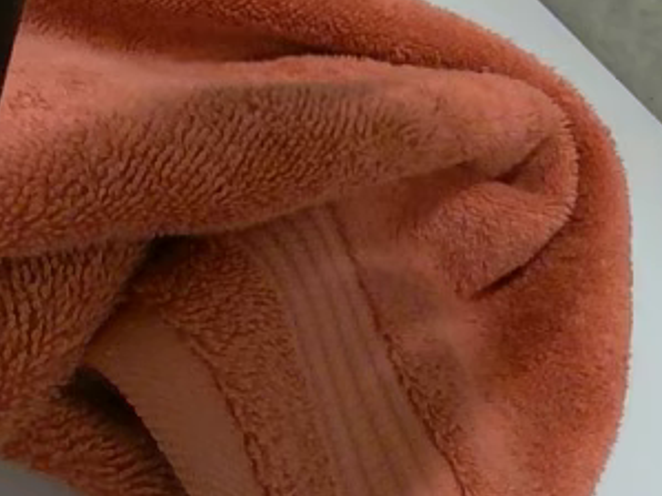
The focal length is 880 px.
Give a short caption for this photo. Close-up of a rumpled orange towel
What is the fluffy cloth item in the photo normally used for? It is normally used for drying things, such as skin or hands.
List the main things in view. An orange towel, a pale surface
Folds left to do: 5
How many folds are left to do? 5 folds
distance from camera to the bunched towel seen at [337, 249], in centimetres? Reply in plain English. About 16.5 centimeters from the camera.
How much distance separates the camera from the surface at [74, 419], in centimetres? Reply in plain English. I'd estimate 17.3 centimeters.
